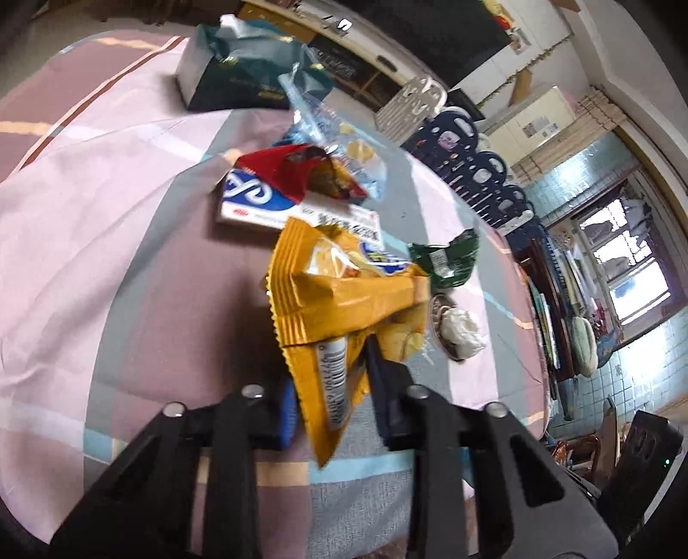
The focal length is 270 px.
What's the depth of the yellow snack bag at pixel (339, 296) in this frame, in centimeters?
8.9 centimeters
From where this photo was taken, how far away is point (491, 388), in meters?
0.273 meters
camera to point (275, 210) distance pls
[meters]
0.164 meters
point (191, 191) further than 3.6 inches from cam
yes
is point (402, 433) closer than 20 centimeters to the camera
yes
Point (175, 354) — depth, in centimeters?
11.1 centimeters
